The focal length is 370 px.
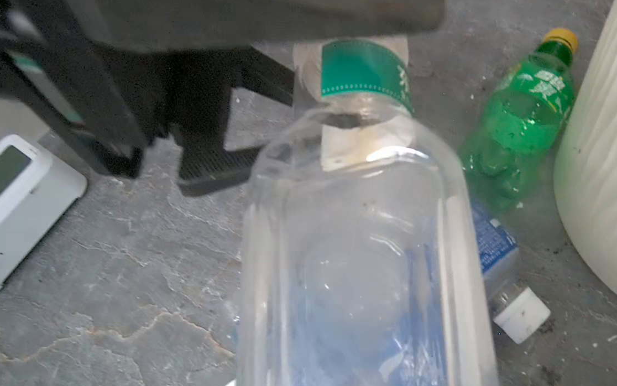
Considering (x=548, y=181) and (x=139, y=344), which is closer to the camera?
(x=548, y=181)

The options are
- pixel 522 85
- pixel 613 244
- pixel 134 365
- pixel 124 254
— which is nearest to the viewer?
pixel 613 244

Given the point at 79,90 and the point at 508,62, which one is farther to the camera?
the point at 508,62

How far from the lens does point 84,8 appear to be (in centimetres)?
7.3

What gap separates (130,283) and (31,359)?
0.098 metres

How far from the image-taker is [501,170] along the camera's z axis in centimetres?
24.6

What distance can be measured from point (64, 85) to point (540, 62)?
30.1 centimetres

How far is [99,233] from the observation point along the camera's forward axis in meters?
0.399

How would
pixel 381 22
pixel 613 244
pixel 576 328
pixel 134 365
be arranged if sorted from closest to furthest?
pixel 381 22 < pixel 613 244 < pixel 576 328 < pixel 134 365

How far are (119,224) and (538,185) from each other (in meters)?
0.389

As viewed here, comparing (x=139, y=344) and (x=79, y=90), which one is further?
(x=139, y=344)

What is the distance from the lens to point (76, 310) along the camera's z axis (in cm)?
36.6

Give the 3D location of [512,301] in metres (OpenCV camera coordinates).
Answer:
(0.128, 0.064, 0.211)

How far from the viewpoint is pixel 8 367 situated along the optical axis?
36.0 centimetres

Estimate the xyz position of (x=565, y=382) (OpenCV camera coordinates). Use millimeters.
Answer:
(176, 122, 218)

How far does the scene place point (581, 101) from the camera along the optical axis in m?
0.219

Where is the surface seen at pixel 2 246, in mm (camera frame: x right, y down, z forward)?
(-271, 48, 388)

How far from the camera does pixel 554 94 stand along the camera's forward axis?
10.11 inches

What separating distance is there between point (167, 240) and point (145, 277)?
1.42 inches

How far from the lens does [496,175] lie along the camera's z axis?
24.9cm

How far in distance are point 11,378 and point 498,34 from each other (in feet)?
1.769

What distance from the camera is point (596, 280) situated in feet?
0.786

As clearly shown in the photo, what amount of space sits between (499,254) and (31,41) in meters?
0.222
